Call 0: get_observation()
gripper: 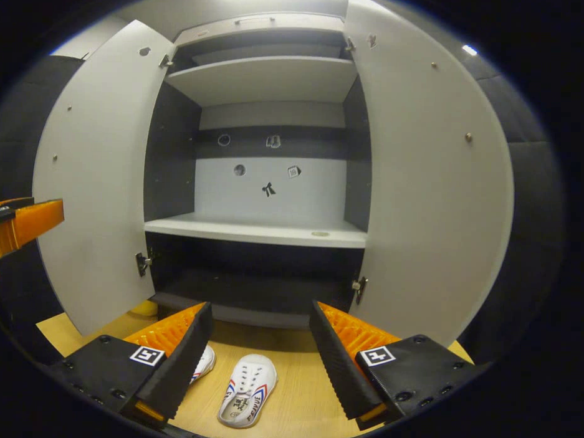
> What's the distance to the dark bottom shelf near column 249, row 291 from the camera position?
459 mm.
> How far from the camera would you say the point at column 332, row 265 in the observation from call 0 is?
626 mm.
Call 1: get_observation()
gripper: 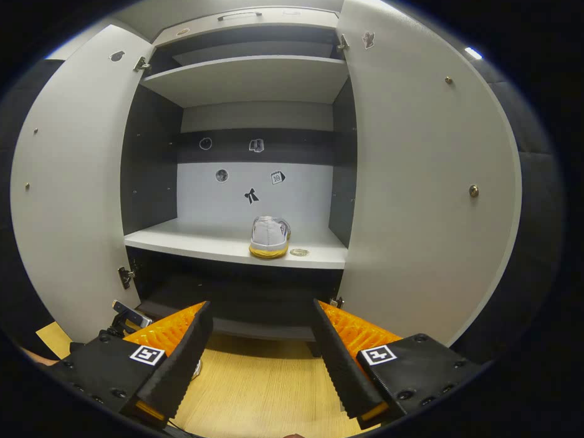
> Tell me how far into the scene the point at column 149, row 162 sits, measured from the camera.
407 mm.
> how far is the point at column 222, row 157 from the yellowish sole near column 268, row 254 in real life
392 mm.
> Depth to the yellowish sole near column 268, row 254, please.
333 mm.
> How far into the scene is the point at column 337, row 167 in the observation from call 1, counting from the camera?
515 mm.
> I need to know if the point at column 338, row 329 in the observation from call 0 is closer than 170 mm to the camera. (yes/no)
Yes.
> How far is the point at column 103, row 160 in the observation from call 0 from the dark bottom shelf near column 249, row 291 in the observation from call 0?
458 mm.
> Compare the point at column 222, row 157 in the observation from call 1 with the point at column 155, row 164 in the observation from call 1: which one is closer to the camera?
The point at column 155, row 164 in the observation from call 1.
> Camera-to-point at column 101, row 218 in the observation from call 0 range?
221 mm.
